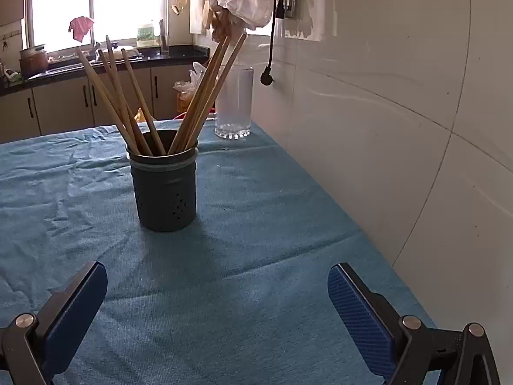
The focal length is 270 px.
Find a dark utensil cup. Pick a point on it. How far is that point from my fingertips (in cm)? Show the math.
Where the fingertips would meet: at (219, 260), depth ≈ 12.9 cm
Dark utensil cup: at (165, 181), depth ≈ 27.7 cm
Forward = object depth - fingertip depth = 27.7 - 12.9 = 14.8 cm
Right of the fingertips ≈ -5.5 cm
Down from the fingertips ≈ -4.2 cm
Distance = √(forward² + right² + down²) = √(14.8² + (-5.5)² + (-4.2)²) = 16.3 cm
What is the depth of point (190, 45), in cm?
179.1
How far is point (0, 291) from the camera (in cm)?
20.9
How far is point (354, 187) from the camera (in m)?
0.481
